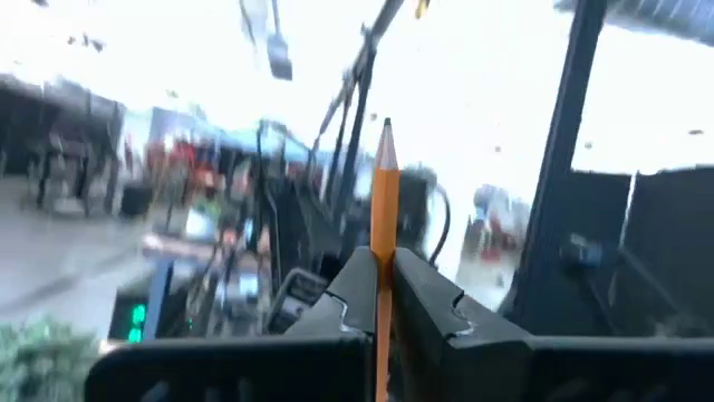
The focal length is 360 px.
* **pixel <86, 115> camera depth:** 13.2 ft
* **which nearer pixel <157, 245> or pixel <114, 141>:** pixel <157, 245>
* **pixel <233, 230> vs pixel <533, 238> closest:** pixel <533, 238>
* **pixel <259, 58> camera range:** 12.2 ft
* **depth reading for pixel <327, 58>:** 11.1 ft
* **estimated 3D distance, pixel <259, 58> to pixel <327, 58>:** 2.7 ft
